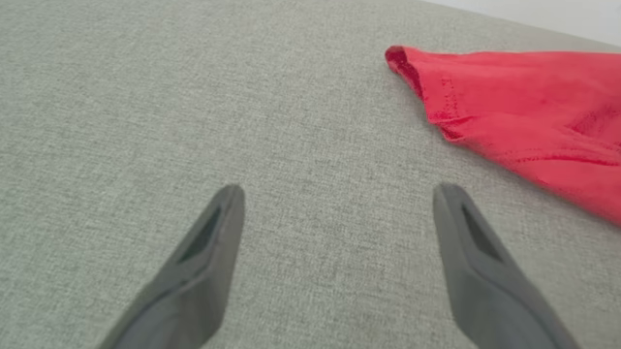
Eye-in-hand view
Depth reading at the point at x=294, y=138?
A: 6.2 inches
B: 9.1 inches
B

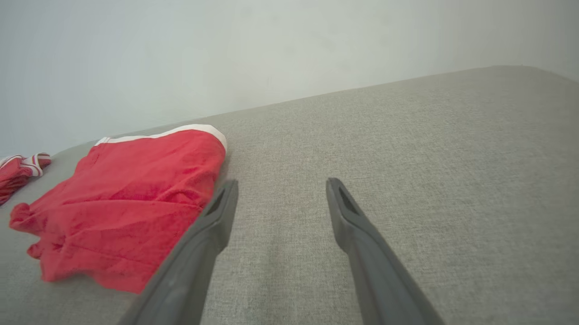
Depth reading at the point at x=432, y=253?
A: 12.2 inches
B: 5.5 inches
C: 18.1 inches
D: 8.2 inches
B

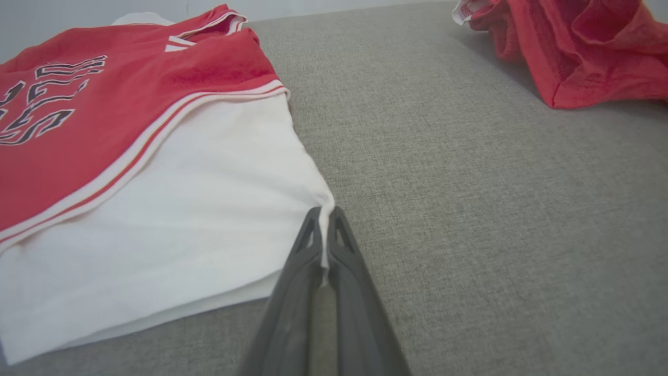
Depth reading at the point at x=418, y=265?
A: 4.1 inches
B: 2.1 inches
A

